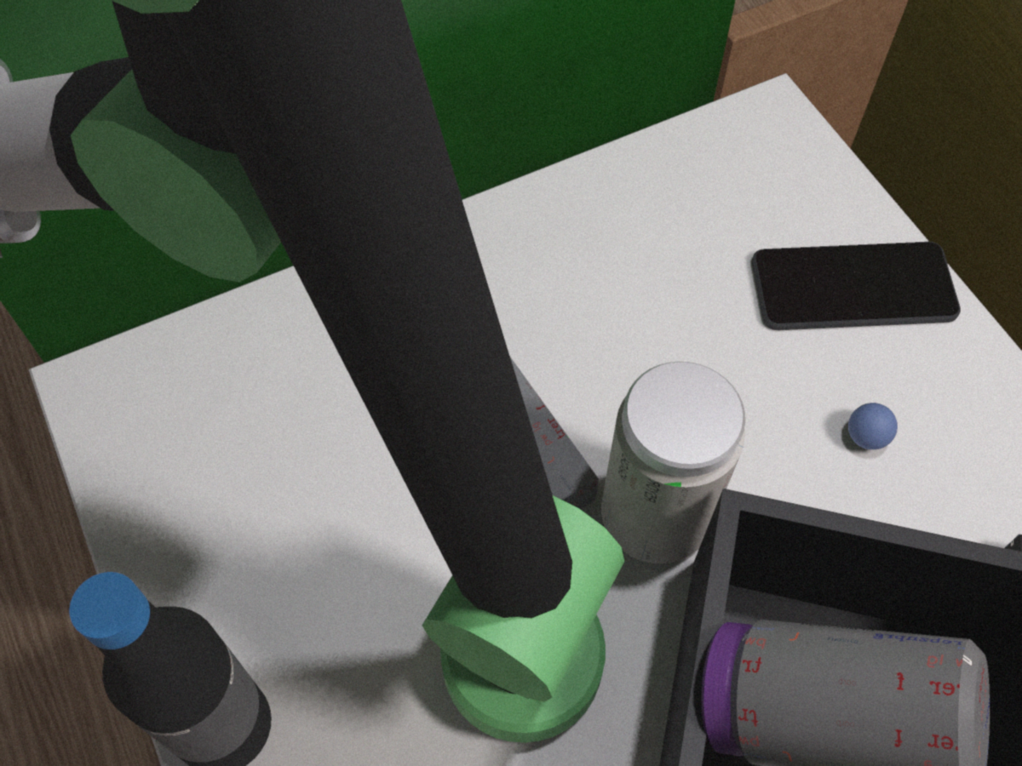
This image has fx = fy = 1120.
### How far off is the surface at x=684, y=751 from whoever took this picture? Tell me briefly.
I'd say 22.3 inches.

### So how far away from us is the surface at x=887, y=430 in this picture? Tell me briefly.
29.9 inches from the camera.

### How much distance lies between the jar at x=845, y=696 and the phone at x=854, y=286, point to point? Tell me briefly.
Looks like 15.6 inches.

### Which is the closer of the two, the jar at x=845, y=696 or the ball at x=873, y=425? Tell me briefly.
It's the jar.

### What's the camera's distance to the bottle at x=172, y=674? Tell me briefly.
21.3 inches, roughly.

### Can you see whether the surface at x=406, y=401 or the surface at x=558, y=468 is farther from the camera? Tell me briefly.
That would be the surface at x=558, y=468.

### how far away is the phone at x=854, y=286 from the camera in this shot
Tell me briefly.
The phone at x=854, y=286 sits about 33.2 inches away.

